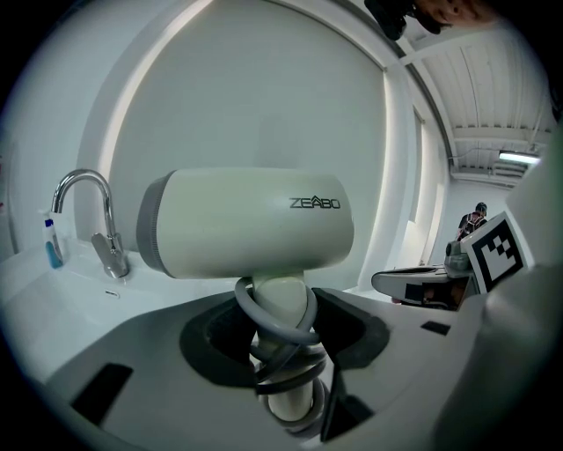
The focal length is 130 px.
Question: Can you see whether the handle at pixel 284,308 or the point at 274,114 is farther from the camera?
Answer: The point at 274,114

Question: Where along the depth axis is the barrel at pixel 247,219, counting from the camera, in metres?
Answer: Approximately 0.07 metres

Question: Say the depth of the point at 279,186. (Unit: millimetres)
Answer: Approximately 74 millimetres

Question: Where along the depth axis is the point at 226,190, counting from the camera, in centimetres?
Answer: Approximately 7 centimetres

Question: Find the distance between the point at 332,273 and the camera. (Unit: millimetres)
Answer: Approximately 782 millimetres

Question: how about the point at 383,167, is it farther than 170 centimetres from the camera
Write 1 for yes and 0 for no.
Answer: 0

